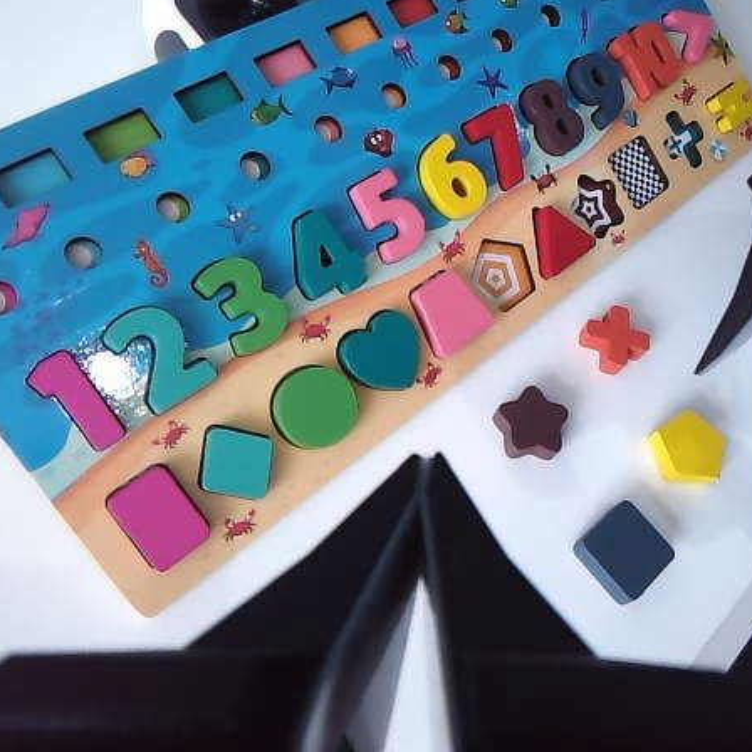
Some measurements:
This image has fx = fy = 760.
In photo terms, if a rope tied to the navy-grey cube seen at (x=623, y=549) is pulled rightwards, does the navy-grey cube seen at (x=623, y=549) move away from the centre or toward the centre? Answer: away from the centre
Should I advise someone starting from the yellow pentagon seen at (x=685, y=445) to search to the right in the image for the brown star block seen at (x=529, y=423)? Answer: no
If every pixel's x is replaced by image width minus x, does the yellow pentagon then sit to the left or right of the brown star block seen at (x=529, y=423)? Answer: left
